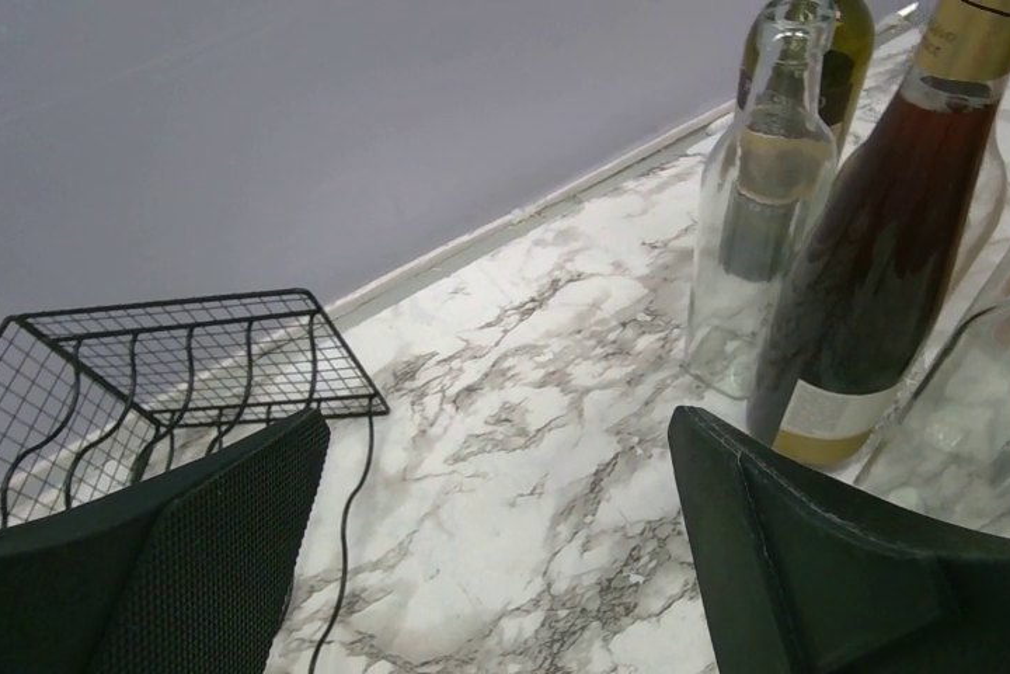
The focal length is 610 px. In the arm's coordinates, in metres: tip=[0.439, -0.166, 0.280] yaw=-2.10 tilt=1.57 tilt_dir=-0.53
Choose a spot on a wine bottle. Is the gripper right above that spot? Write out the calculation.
Wine bottle: pixel (856, 31)
Going straight down, the gripper lands at: (575, 667)
Error right in the image ≈ 0.193 m
Error up in the image ≈ 0.278 m
Image right, in the arm's axes = (cos(yaw), sin(yaw)) = (cos(-2.10), sin(-2.10)) = (-0.505, -0.863)
Image up, in the arm's axes = (-sin(yaw), cos(yaw)) = (0.863, -0.505)
Move = error right × image right + error up × image up = 0.193 × (-0.505, -0.863) + 0.278 × (0.863, -0.505) = (0.142, -0.307) m
Goal = tip + move = (0.439, -0.166) + (0.142, -0.307) = (0.581, -0.473) m
Distance to move = √(0.142² + (-0.307)²) = 0.338 m
Lined up (within 0.02 m)? 0.338 ≥ 0.02, so no
